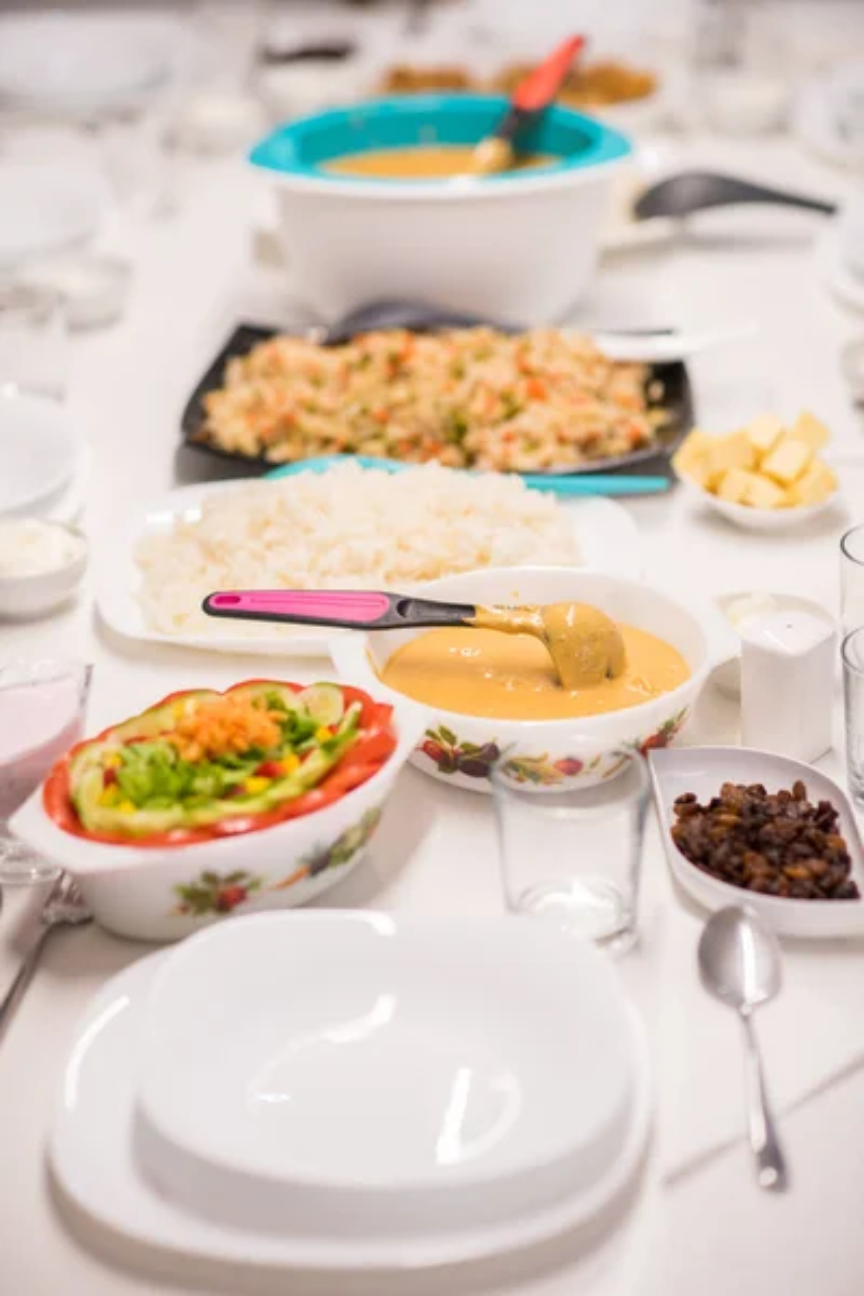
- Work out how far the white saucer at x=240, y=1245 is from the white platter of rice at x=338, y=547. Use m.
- 0.547 m
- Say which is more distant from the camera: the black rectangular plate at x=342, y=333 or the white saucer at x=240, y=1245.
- the black rectangular plate
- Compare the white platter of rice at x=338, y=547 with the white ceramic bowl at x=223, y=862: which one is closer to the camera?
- the white ceramic bowl
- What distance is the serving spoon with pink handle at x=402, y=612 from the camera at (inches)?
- 52.4 in
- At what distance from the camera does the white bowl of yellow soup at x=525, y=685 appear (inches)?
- 52.3 in
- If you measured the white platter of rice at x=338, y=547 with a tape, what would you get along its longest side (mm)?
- 334 mm
